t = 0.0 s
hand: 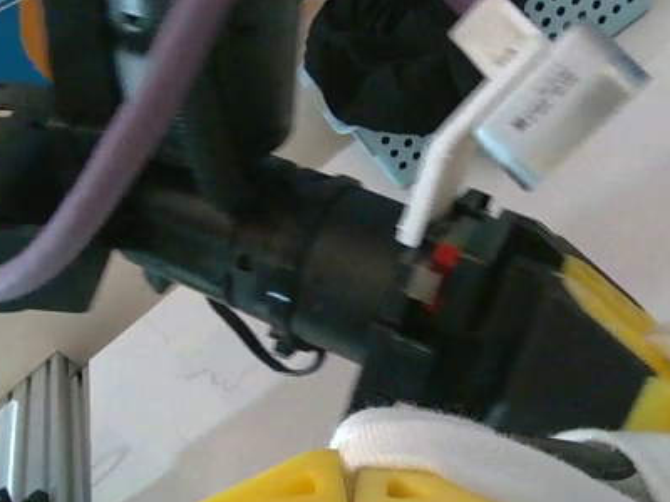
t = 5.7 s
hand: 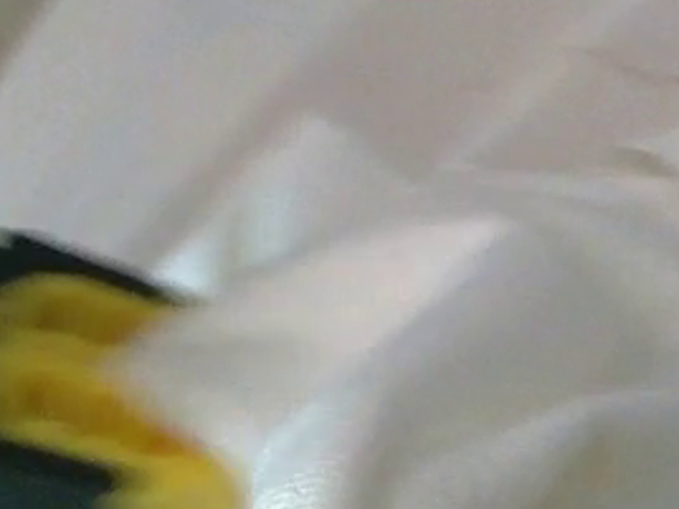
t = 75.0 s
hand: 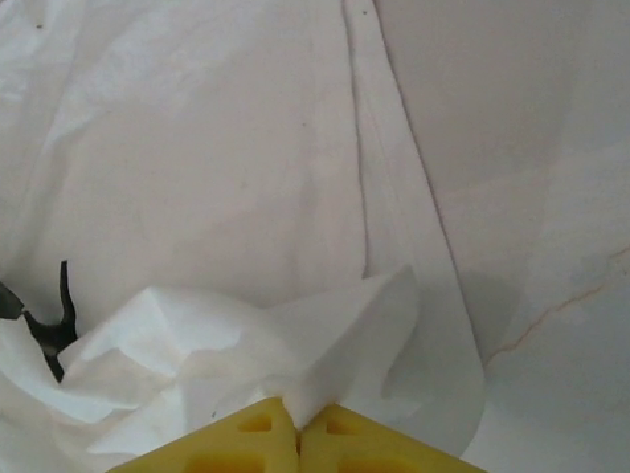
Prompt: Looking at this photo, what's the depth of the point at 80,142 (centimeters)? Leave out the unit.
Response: 32.4

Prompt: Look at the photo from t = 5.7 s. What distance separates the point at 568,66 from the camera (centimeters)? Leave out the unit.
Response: 37.8

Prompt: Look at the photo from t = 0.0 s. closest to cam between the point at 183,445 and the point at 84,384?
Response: point at 183,445

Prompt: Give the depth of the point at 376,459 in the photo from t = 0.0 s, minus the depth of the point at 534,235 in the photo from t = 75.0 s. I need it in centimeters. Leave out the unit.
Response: -11.1

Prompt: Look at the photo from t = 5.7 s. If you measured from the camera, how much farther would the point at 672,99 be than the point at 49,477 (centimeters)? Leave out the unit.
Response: 16.8

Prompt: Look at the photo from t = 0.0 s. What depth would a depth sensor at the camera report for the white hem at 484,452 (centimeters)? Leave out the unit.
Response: 8.3

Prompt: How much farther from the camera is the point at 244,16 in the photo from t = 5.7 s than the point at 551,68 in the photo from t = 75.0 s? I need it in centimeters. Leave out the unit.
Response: 32.9

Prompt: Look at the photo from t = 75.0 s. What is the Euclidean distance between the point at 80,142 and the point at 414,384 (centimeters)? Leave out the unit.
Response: 25.2

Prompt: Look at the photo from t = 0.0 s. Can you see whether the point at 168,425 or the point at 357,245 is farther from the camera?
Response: point at 168,425

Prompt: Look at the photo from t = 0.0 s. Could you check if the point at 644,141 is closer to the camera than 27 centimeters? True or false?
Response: False

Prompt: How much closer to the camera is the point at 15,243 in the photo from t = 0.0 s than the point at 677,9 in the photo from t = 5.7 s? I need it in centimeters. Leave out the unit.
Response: 15.5

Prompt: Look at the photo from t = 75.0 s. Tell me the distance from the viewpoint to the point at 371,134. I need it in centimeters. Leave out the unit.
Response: 23.0

